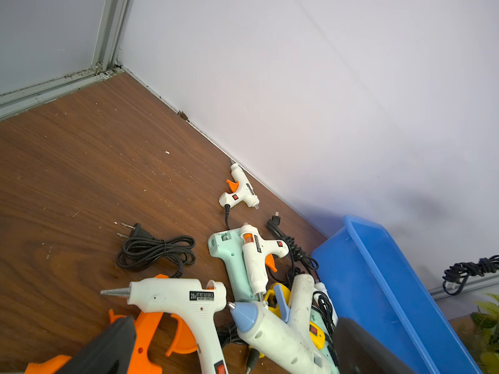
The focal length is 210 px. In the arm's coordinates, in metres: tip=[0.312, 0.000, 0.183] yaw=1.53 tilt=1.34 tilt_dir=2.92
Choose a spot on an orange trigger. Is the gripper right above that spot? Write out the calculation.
Orange trigger: at (270, 262)
Spot straight below the gripper: below the image
Offset right in the image ≈ 0.181 m
Offset up in the image ≈ 0.155 m
Image right, in the arm's axes = (cos(yaw), sin(yaw)) = (cos(1.53), sin(1.53)) = (0.041, 0.999)
Image up, in the arm's axes = (-sin(yaw), cos(yaw)) = (-0.999, 0.041)
Move = offset right * image right + offset up * image up = 0.181 * (0.041, 0.999) + 0.155 * (-0.999, 0.041) = (-0.147, 0.187) m
Target = tip + move = (0.312, 0.000) + (-0.147, 0.187) = (0.165, 0.187) m
Length of the move = sqrt((-0.147)^2 + 0.187^2) = 0.238 m
Lined up (within 0.02 m)? 0.238 >= 0.02, so no
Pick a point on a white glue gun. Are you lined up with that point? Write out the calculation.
White glue gun: at (178, 296)
Spot straight below the gripper: below the image
Offset right in the image ≈ 0.024 m
Offset up in the image ≈ 0.056 m
Image right, in the arm's axes = (cos(yaw), sin(yaw)) = (cos(1.53), sin(1.53)) = (0.041, 0.999)
Image up, in the arm's axes = (-sin(yaw), cos(yaw)) = (-0.999, 0.041)
Move = offset right * image right + offset up * image up = 0.024 * (0.041, 0.999) + 0.056 * (-0.999, 0.041) = (-0.055, 0.026) m
Target = tip + move = (0.312, 0.000) + (-0.055, 0.026) = (0.257, 0.026) m
Length of the move = sqrt((-0.055)^2 + 0.026^2) = 0.061 m
Lined up (within 0.02 m)? 0.061 >= 0.02, so no
